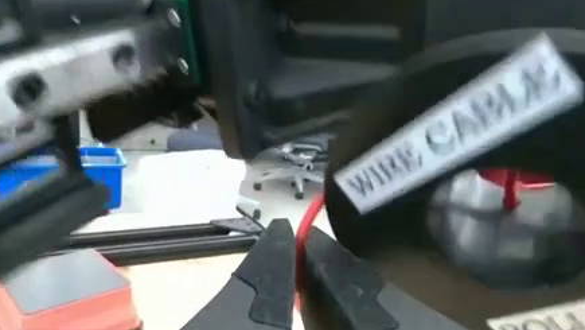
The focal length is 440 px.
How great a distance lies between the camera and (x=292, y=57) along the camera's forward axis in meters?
0.103

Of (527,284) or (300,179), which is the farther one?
(300,179)

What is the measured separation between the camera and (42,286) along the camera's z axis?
35.2cm

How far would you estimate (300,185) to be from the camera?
3658mm

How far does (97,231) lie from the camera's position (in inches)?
22.53

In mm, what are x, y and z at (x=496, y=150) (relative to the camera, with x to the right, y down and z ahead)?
(36, -3, 81)

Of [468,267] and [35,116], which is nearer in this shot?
[35,116]

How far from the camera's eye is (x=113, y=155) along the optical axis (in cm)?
189.4

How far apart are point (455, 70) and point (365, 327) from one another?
0.048m

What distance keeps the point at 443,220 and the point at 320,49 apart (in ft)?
0.151

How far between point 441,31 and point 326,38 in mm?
25

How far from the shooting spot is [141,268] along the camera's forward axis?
0.514 metres

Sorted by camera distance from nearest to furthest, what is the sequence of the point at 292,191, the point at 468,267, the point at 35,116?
1. the point at 35,116
2. the point at 468,267
3. the point at 292,191

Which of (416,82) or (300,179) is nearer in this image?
(416,82)

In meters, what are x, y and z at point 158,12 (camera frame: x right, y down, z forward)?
(-0.030, -0.034, 0.094)

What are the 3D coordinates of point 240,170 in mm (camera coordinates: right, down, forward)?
(-210, 21, 1707)

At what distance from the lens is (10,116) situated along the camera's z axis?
0.065 metres

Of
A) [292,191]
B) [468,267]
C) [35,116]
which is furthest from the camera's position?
[292,191]

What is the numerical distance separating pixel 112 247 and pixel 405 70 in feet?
1.693

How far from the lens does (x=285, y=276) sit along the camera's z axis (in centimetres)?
7.6

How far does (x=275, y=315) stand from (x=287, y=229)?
3.9 cm

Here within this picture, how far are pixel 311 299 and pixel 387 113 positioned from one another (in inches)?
1.54

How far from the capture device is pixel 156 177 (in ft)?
5.128
